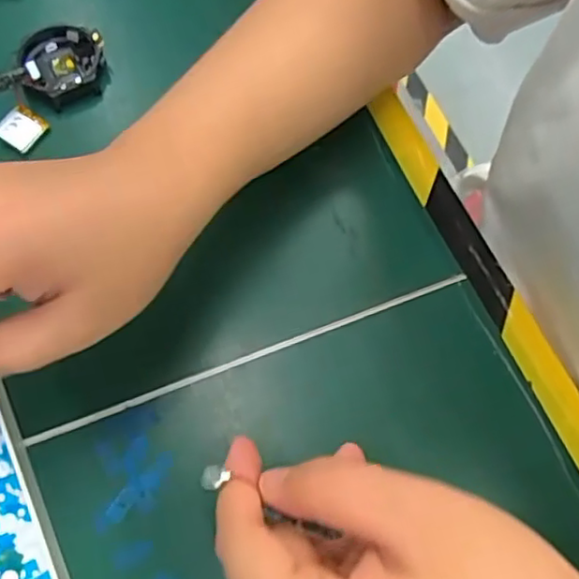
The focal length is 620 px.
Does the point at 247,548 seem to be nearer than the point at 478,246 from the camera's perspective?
Yes

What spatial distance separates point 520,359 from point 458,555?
0.486 ft

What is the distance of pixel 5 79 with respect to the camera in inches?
12.35

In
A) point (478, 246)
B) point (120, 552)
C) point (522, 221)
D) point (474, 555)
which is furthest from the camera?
point (478, 246)

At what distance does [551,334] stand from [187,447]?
174mm

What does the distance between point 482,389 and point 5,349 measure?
0.686 ft

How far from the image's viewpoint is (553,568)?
18.1 centimetres

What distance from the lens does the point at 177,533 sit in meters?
0.262

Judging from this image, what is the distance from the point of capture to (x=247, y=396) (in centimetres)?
28.7

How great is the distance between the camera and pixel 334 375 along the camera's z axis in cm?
29.4

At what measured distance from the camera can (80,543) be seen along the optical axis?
0.822 feet

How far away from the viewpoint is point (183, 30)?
0.382 m

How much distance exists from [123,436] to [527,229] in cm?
20.2

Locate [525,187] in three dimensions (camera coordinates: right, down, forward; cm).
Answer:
(10.1, -4.4, 28.4)

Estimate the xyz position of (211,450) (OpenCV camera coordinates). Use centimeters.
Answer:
(-3.7, 7.4, 27.8)

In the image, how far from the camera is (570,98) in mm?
248

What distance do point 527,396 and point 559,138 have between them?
0.116 m

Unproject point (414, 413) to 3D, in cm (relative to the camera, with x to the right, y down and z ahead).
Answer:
(5.6, 5.8, 29.2)

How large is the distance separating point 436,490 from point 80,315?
12.5 centimetres

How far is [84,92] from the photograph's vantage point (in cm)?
34.2

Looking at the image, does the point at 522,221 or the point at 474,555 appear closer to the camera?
the point at 474,555

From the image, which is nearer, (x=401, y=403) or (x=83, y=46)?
(x=401, y=403)

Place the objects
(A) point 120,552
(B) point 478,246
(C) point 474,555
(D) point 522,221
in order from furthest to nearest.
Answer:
(B) point 478,246 → (D) point 522,221 → (A) point 120,552 → (C) point 474,555
